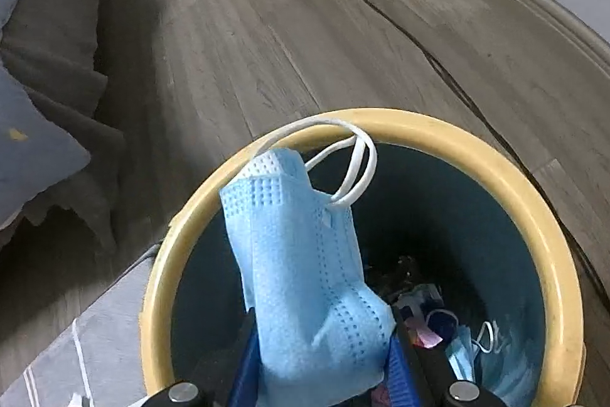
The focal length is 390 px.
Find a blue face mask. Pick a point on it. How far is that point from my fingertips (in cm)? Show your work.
Where the fingertips would meet: pixel (327, 334), depth ≈ 12.9 cm
Blue face mask: pixel (323, 327), depth ≈ 10.2 cm
Forward = object depth − fingertip depth = 10.2 − 12.9 = -2.7 cm
Right of the fingertips ≈ -0.1 cm
Down from the fingertips ≈ -1.0 cm
Distance = √(forward² + right² + down²) = √((-2.7)² + (-0.1)² + (-1.0)²) = 2.9 cm
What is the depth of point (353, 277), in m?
0.120
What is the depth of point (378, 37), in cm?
60.2
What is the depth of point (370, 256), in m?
0.362
